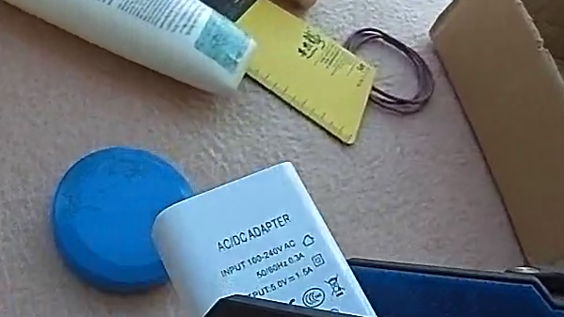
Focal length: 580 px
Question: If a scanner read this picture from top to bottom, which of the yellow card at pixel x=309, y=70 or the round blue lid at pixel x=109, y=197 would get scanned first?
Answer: the yellow card

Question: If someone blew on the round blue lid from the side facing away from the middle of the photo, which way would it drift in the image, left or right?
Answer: right

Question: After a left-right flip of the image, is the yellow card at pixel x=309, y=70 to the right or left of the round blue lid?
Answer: left

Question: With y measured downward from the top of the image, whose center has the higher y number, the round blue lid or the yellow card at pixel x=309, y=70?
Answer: the round blue lid

